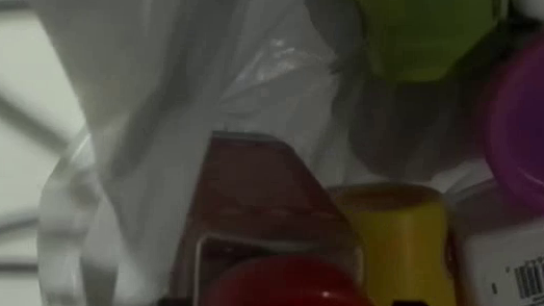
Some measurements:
### depth check: point <321, 253> vs point <10, 60>, which is farther
point <10, 60>

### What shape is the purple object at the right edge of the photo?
Its visible part is rounded, like part of a circle.

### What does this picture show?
It is a dim, blurry close-up of colorful items, including red, yellow, green and purple ones, beside crinkled, translucent whitish plastic.

### Is it more than 530 millimetres from the camera to the spot at pixel <409, 255>?
No

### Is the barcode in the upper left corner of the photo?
No, the barcode is in the lower right corner.

